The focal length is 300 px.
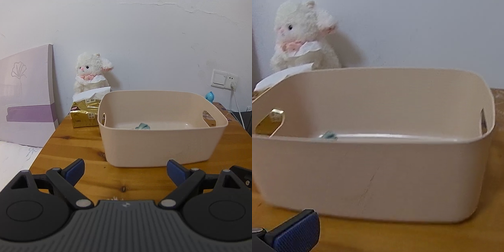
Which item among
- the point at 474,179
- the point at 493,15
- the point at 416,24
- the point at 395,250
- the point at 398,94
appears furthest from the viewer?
the point at 416,24

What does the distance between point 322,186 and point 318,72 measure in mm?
220

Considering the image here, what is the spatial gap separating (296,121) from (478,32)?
42.5 centimetres

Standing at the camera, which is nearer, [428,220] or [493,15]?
[428,220]

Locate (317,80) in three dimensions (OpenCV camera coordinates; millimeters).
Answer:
(-99, -73, 477)

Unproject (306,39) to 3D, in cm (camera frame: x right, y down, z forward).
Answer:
(-16.1, -18.9, 62.8)

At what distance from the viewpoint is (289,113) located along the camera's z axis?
0.467 m

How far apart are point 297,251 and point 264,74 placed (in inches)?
32.12

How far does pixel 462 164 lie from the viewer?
26.7 centimetres

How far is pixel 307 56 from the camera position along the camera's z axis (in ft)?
2.016

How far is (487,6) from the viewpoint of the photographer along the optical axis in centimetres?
57.9

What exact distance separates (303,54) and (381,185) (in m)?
0.414

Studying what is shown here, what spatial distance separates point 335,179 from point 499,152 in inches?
10.68

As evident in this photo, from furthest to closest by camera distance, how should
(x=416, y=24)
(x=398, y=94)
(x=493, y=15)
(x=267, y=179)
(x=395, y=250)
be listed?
(x=416, y=24), (x=493, y=15), (x=398, y=94), (x=267, y=179), (x=395, y=250)

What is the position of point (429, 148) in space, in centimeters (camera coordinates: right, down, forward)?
(4.5, 2.0, 26.1)

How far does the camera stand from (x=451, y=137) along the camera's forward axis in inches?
18.42

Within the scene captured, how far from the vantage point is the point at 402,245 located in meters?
0.311

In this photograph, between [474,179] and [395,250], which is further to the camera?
[395,250]

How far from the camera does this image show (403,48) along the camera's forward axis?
686 mm

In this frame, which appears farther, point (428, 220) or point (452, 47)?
point (452, 47)

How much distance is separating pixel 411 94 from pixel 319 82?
148 mm

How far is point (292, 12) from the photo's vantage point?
2.002ft

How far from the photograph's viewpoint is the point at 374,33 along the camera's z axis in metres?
0.687
